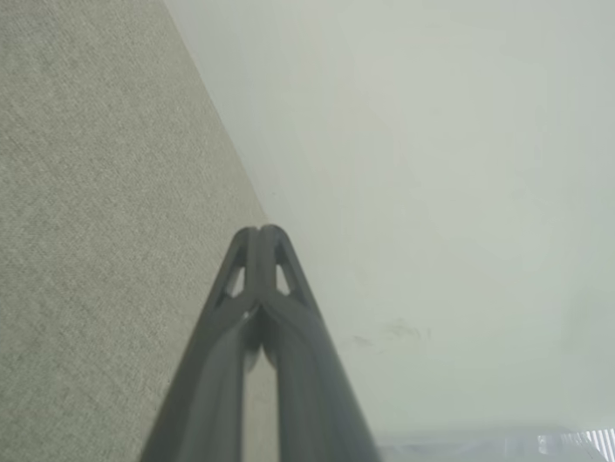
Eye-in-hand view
Input: From this vantage point, how far off is the wall at <509, 126>?
Output: 62.9 cm
Input: Given 42 cm, is the surface at <432, 257> nearer the camera than that?
Output: No
Input: Is the surface at <78, 110> nearer to the point the photo was taken from than the surface at <310, 370>?
Output: No
Input: Next: the surface at <147, 220> or the surface at <400, 296>, which is closer to the camera?
Output: The surface at <147, 220>
